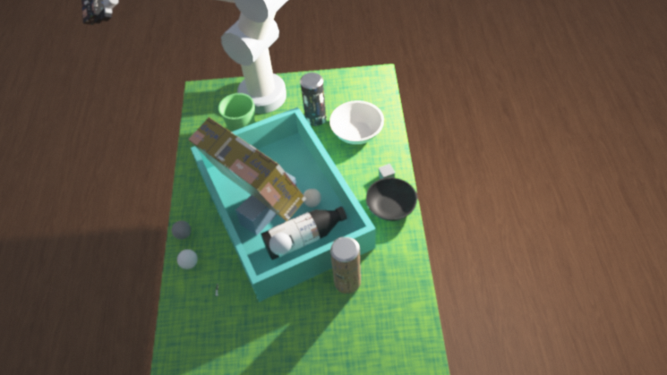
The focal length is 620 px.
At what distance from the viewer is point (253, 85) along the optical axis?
1482 millimetres

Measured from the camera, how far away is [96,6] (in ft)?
5.437

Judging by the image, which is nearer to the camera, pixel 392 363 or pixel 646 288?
pixel 392 363

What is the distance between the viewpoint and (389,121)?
1489 mm

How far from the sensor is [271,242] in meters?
1.201

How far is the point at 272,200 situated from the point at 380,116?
39.1 cm

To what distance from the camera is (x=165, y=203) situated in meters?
2.562

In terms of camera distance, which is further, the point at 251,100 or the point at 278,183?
the point at 251,100

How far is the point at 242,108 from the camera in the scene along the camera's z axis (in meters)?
1.465

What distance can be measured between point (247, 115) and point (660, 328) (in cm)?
164.0

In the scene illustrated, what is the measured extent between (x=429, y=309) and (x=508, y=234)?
4.203ft

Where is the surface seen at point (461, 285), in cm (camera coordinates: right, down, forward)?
(47.0, 35.8, 226.0)

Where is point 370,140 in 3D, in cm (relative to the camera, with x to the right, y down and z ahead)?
(8.4, -10.9, 141.7)

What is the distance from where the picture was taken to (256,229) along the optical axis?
1.297 m

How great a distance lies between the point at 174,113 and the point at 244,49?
1597 millimetres

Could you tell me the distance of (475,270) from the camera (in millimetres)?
2291
